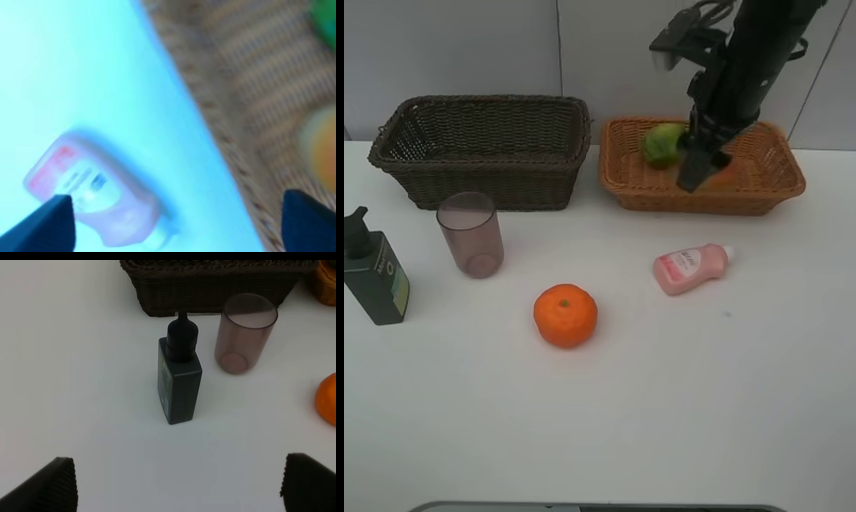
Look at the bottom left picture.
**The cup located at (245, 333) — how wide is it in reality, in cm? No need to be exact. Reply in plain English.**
My estimate is 7cm.

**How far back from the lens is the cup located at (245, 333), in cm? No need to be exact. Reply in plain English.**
Approximately 39cm.

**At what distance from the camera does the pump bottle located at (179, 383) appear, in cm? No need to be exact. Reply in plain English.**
Roughly 34cm from the viewpoint.

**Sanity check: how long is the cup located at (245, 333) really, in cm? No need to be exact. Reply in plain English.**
Approximately 11cm.

